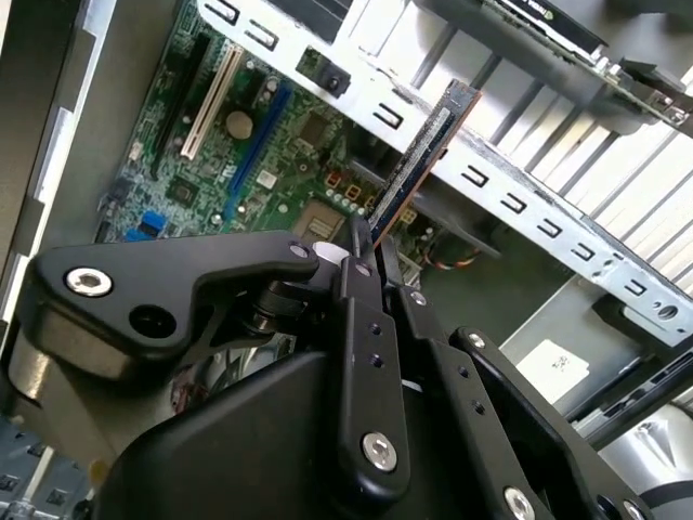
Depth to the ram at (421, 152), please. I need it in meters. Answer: 0.14 m
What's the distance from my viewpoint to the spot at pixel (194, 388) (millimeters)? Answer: 445 mm
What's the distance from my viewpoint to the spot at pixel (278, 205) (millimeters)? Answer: 349 mm
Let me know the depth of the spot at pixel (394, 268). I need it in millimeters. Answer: 140 mm
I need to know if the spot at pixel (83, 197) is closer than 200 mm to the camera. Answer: No
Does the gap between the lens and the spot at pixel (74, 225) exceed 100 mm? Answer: Yes
